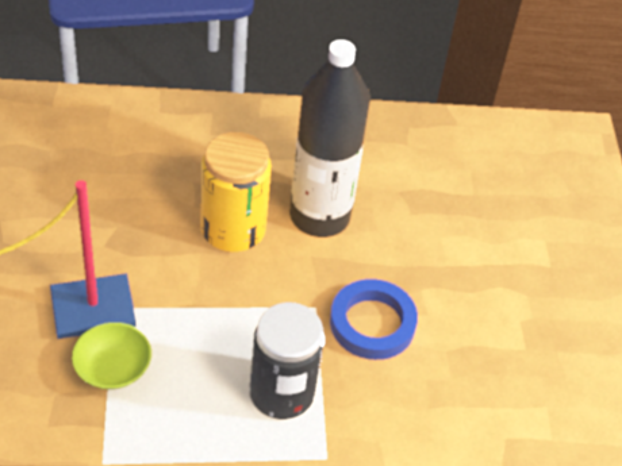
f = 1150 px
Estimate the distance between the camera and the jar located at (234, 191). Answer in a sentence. The jar located at (234, 191) is at a depth of 1.48 m.
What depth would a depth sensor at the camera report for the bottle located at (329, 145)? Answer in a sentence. The bottle located at (329, 145) is at a depth of 1.47 m.
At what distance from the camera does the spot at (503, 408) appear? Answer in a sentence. Measured from the camera, the spot at (503, 408) is 1.45 m away.
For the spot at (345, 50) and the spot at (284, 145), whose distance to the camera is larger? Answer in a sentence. Between the spot at (345, 50) and the spot at (284, 145), the one lying at greater depth is the spot at (284, 145).
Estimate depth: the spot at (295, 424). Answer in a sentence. By my estimate, the spot at (295, 424) is 1.41 m from the camera.
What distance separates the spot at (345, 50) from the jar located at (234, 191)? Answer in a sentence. The straight-line distance between the spot at (345, 50) and the jar located at (234, 191) is 0.23 m.
